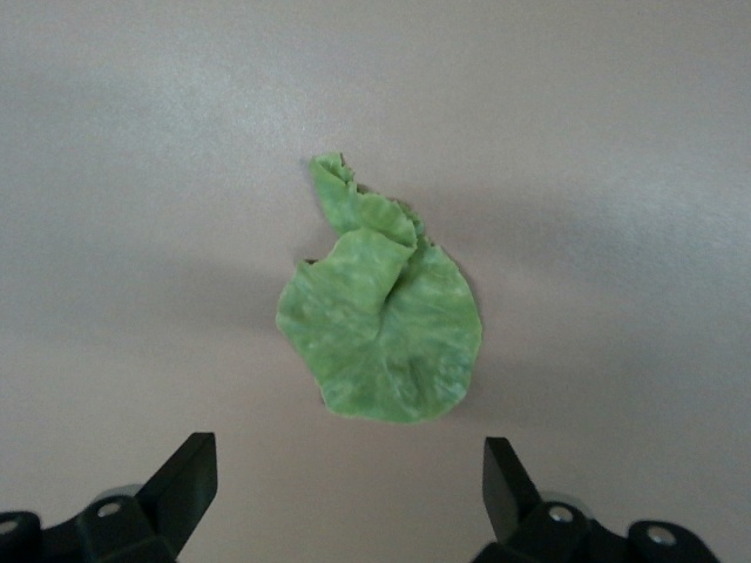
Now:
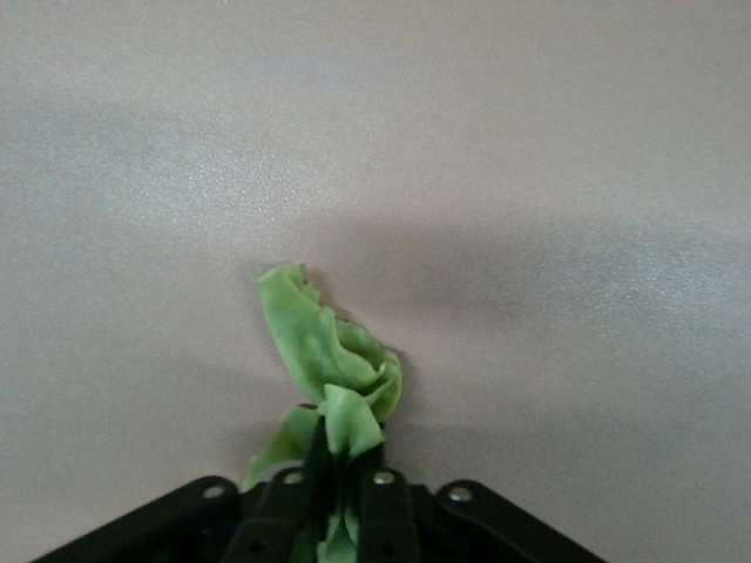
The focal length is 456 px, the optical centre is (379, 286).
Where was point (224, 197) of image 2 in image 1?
[308, 109]
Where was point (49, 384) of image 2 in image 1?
[194, 236]
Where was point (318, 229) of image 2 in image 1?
[369, 130]
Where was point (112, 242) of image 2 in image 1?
[234, 140]
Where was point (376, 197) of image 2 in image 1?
[407, 109]
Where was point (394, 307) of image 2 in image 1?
[419, 183]
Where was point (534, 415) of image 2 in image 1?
[510, 257]
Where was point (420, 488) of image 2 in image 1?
on the gripper
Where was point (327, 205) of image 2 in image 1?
[376, 114]
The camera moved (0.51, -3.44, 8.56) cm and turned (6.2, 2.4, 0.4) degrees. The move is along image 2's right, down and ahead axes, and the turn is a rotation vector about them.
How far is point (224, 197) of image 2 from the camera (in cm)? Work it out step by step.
In image 1: (308, 109)
Lens distortion: small
Corrected for the turn = (308, 109) rotated by (-6.2, -2.4, -0.4) degrees = (290, 163)
Parallax in x = 290 - 224 = 66 px
Pixels from centre = 290 - 379 = -89 px
Depth = (focal length * move right - pixels from centre * move ahead) / parallax = (456 * 0.51 - (-89) * 8.56) / 66 = (232.56 - (-761.84)) / 66 = 994.4 / 66 = 15.1 cm
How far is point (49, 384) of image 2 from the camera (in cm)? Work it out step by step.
In image 1: (194, 236)
Lens distortion: small
Corrected for the turn = (194, 236) rotated by (-6.2, -2.4, -0.4) degrees = (172, 286)
Parallax in x = 172 - 49 = 123 px
Pixels from centre = 172 - 379 = -207 px
Depth = (focal length * move right - pixels from centre * move ahead) / parallax = (456 * 0.51 - (-207) * 8.56) / 123 = (232.56 - (-1771.92)) / 123 = 2004.48 / 123 = 16.3 cm
